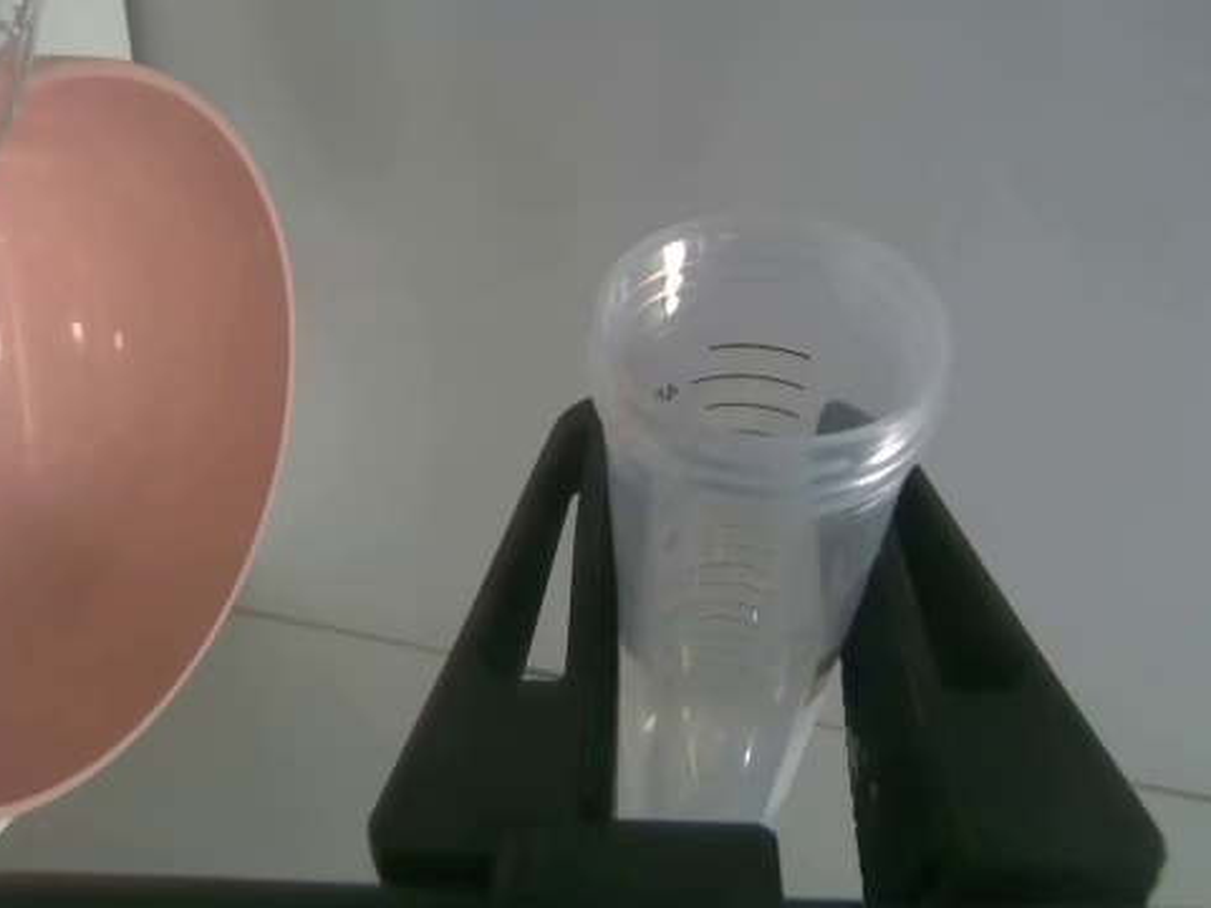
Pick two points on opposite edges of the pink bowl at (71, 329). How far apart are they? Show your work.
True size: about 14.3 cm
Edge pixels: (71, 61), (71, 785)
Apparent size = 785 - 61 = 724 px
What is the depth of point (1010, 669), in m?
0.08
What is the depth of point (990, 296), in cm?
27.2
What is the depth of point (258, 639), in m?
0.38
